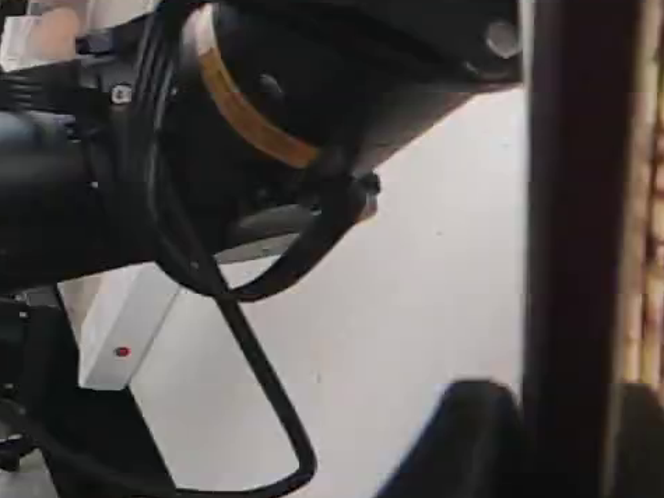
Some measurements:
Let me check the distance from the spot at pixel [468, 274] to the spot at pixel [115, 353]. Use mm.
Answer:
505 mm.
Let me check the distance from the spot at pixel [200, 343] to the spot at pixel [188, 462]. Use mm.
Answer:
70 mm.
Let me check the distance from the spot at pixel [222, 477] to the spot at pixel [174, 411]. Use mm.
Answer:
127 mm.
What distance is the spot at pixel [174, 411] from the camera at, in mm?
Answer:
832 mm.
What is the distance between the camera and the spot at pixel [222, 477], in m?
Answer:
0.714 m.
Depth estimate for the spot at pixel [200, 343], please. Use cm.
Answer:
79.8 cm.
